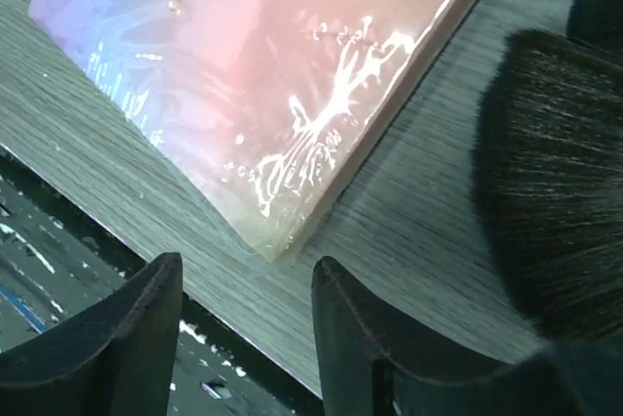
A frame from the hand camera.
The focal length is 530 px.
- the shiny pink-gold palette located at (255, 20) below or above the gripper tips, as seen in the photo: above
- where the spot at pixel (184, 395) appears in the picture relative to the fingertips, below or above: below
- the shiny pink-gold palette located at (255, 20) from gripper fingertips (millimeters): 70
